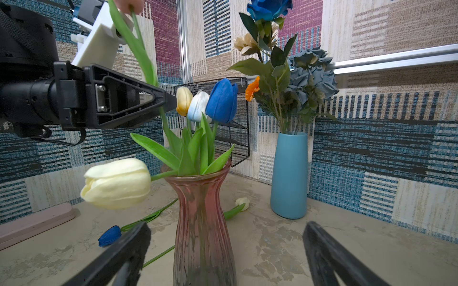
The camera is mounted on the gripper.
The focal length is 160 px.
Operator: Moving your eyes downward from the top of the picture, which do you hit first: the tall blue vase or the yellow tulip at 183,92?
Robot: the yellow tulip
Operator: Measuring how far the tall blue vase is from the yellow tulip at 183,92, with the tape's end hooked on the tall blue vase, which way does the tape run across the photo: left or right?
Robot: left
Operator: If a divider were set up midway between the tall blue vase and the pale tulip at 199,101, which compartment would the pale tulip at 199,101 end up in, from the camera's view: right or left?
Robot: left
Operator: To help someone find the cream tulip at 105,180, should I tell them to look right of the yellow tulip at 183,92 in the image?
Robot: no
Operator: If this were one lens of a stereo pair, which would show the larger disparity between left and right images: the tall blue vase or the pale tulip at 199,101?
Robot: the pale tulip
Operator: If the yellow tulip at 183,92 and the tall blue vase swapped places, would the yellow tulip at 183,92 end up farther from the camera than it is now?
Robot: yes
